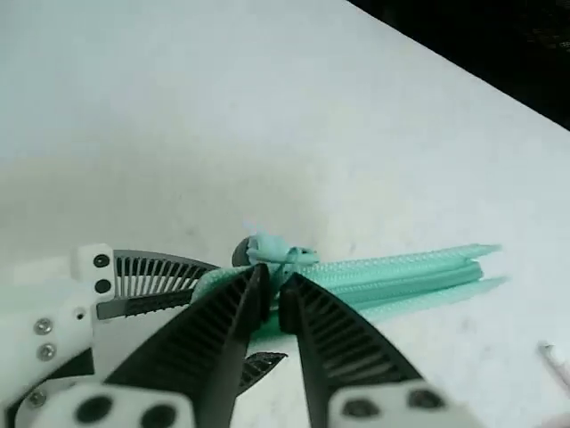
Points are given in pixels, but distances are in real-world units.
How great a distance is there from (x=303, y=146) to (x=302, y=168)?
23 millimetres

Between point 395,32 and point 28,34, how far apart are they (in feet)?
1.244

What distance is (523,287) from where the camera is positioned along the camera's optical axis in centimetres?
36.5

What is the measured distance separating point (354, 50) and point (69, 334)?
382 millimetres

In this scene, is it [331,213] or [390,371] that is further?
[331,213]

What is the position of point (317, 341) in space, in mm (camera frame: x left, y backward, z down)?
(-6, -100, 32)

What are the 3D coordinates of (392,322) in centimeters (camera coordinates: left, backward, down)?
(-8.3, -34.4, 9.2)

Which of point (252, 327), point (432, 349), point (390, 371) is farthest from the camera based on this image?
point (432, 349)

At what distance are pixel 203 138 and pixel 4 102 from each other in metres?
0.185

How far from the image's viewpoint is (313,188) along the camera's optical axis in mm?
374

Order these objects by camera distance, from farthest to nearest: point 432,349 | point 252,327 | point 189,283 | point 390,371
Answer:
1. point 432,349
2. point 189,283
3. point 252,327
4. point 390,371

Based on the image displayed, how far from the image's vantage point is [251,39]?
421 mm

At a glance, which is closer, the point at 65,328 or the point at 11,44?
the point at 65,328

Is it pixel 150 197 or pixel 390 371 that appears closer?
pixel 390 371

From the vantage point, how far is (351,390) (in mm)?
80

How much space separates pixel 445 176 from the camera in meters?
0.392

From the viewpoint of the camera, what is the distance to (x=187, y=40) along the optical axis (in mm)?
413

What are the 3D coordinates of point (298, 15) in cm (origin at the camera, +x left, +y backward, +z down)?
(-0.4, -43.7, -21.5)

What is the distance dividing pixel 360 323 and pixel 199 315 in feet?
0.141

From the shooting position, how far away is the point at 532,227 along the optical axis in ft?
1.262

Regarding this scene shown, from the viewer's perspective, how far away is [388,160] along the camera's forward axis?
0.391m

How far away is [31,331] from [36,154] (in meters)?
0.270

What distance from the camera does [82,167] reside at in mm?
359
